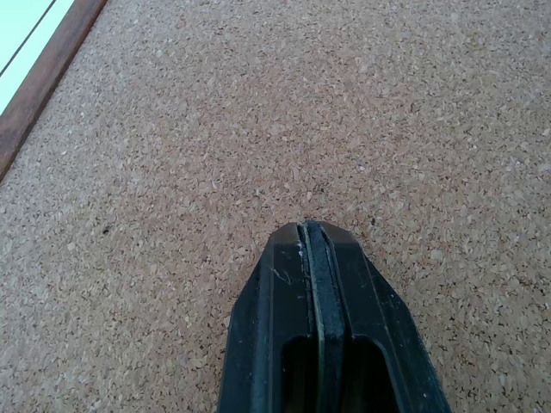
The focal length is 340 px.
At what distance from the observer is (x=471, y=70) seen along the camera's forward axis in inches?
4.84

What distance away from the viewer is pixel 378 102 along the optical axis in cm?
12.3

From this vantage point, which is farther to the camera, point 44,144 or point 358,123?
point 44,144

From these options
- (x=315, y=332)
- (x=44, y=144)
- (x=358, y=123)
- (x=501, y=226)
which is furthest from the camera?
(x=44, y=144)

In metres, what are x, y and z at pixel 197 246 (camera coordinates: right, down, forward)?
(-0.025, 0.012, 0.109)

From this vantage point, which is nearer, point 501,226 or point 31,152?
point 501,226

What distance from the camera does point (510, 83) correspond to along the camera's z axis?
4.64 inches

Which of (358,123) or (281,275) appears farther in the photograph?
(358,123)

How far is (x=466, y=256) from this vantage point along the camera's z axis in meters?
0.10

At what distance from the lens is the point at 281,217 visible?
10.9 centimetres

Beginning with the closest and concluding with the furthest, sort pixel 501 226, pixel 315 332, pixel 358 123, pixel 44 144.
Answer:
pixel 315 332
pixel 501 226
pixel 358 123
pixel 44 144

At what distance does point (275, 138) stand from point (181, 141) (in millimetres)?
36

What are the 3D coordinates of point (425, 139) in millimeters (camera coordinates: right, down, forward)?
(50, -23, 113)

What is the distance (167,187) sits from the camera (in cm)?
12.1

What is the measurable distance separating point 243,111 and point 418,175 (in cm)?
6.8

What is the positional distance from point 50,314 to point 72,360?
0.02 meters

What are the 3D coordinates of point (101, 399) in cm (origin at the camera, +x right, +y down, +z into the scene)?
(-4.8, 5.3, 9.2)

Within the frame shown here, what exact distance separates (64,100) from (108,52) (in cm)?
3.3

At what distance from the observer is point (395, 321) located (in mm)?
63

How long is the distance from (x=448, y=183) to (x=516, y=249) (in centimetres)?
2.6

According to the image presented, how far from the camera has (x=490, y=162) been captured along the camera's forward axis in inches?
4.18

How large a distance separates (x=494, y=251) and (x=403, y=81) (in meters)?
0.07

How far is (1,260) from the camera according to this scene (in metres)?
0.12
